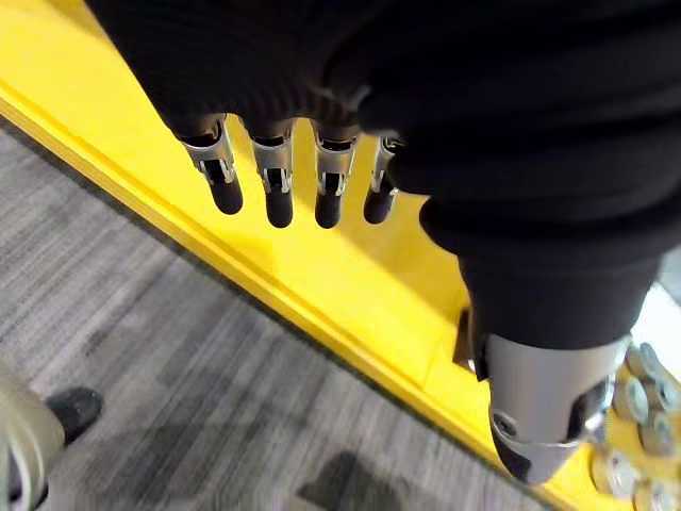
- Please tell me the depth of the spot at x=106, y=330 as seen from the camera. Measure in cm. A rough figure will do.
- Close to 49 cm.
